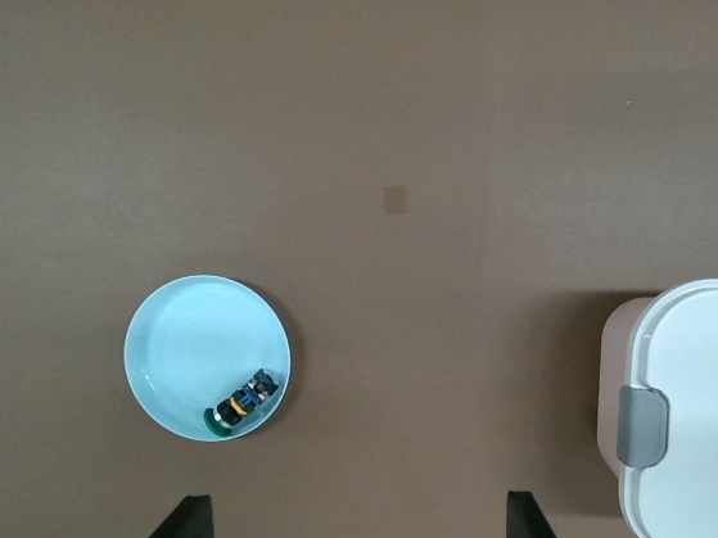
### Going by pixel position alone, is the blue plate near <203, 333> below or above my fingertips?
Above

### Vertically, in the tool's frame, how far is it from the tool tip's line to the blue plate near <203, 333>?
Up by 6 mm

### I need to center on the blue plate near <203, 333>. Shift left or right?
Left

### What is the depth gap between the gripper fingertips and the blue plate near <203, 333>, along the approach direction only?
Approximately 396 mm

